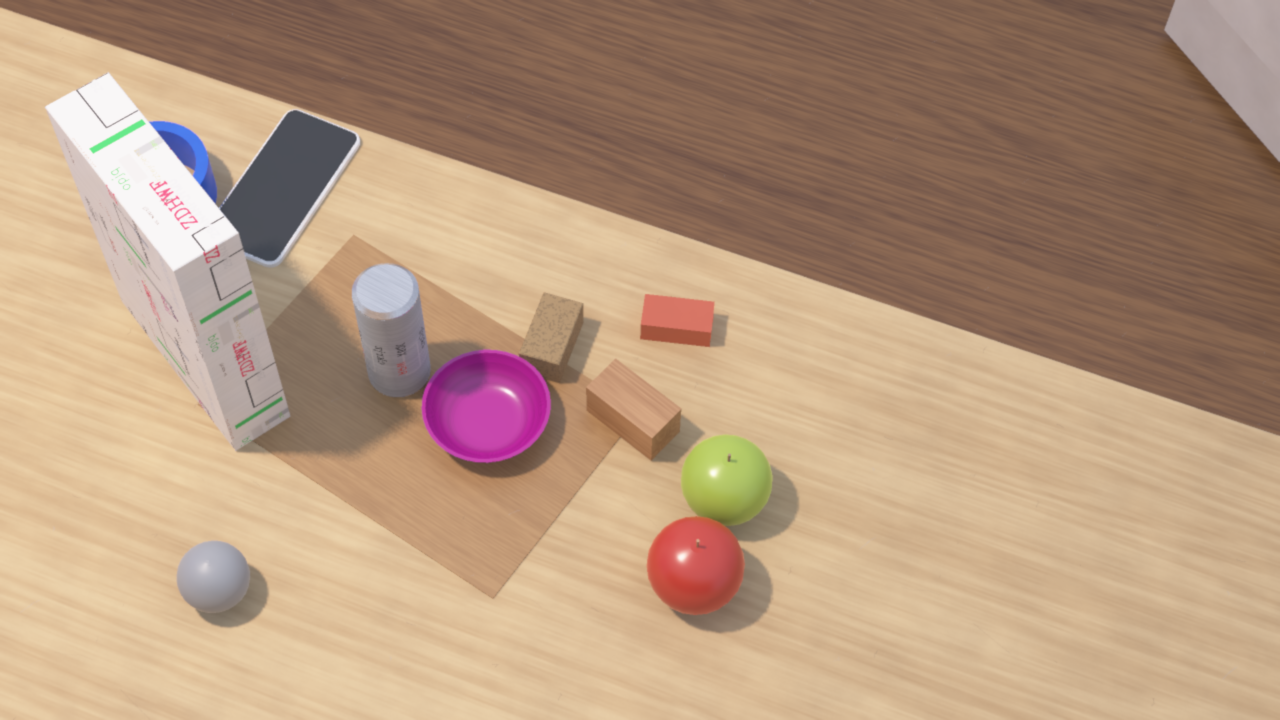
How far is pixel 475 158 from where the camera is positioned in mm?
2643

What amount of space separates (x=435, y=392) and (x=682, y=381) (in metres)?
0.210

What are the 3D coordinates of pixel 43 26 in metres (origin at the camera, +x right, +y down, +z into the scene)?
(-0.562, -0.314, 1.887)

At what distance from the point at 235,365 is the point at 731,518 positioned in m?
0.409

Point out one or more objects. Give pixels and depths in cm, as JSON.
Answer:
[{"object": "phone", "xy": [287, 184], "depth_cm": 179.0}, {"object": "block", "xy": [677, 320], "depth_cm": 170.5}]

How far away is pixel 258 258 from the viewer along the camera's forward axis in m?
1.750

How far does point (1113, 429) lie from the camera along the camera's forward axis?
1.686m

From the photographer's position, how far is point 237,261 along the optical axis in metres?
1.466

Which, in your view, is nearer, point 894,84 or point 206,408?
point 206,408

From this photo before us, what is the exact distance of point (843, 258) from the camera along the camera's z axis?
257.2cm

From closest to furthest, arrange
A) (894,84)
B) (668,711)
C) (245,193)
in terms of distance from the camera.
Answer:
(668,711) < (245,193) < (894,84)

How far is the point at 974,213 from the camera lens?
8.563 ft

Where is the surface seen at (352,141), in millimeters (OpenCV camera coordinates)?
(-261, -198, 1815)

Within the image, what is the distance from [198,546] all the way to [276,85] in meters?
1.253

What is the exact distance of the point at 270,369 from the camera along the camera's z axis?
1.604 metres

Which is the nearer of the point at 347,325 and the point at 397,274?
the point at 397,274

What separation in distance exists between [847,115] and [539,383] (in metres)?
1.134

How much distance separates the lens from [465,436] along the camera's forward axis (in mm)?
1668
